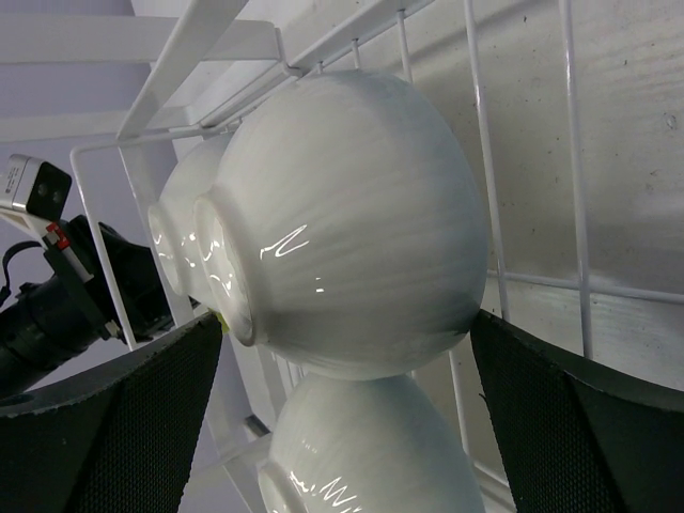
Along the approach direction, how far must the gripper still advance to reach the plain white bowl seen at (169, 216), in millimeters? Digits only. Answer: 78
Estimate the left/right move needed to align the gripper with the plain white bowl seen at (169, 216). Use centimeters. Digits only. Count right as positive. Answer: -9.4
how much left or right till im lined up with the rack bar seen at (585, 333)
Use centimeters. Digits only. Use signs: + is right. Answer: 8.9
